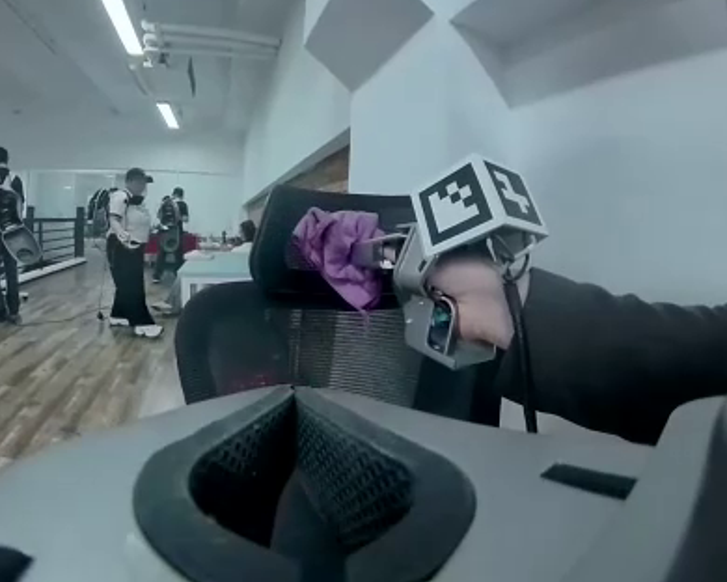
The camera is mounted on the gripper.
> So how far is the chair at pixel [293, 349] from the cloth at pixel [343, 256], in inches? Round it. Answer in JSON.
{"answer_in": 6}
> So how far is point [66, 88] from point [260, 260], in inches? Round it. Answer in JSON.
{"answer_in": 214}
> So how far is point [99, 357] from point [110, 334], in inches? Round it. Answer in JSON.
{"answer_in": 19}
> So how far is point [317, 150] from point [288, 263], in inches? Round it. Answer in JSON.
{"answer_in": 44}
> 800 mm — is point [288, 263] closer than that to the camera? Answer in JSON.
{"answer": true}
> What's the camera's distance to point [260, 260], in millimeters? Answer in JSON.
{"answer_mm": 314}
